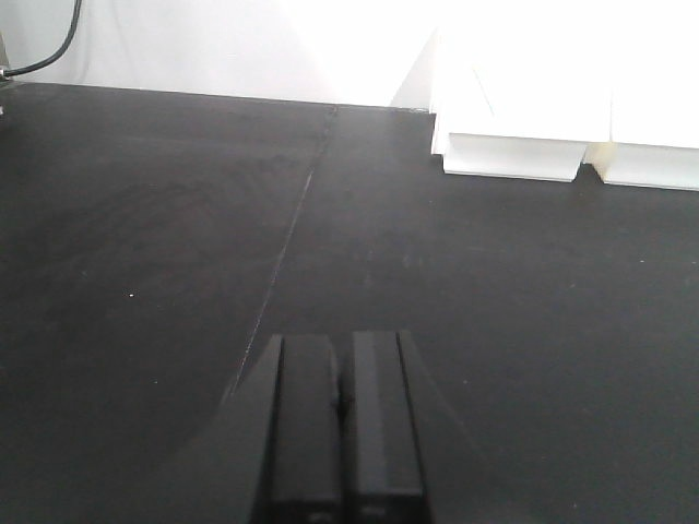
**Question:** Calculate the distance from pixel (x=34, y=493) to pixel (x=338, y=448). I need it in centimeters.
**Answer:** 24.6 centimeters

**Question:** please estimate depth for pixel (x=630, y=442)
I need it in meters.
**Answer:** 0.294 meters

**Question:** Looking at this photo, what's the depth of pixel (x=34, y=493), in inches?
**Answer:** 10.2 inches

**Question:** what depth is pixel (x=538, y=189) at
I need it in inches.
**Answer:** 21.4 inches

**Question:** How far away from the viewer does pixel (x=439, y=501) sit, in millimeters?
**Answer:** 66 millimeters

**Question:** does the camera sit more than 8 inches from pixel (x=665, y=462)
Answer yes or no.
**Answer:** yes

